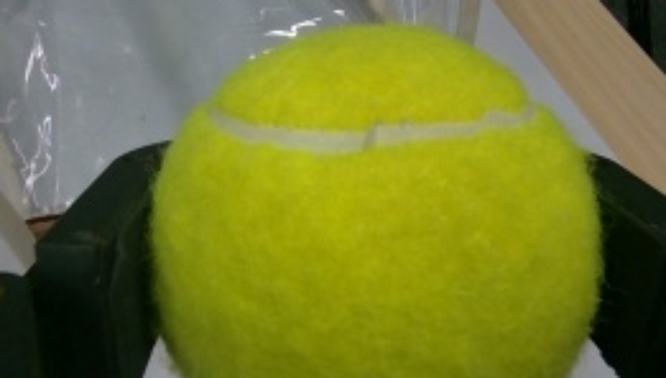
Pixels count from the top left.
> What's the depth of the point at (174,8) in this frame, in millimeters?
345 mm
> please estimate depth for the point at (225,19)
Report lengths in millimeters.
347 mm
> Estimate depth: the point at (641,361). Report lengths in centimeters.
7.8 cm
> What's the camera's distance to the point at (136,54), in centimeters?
32.9 cm
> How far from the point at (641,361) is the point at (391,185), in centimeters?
4.5 cm
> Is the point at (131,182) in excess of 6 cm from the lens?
Yep
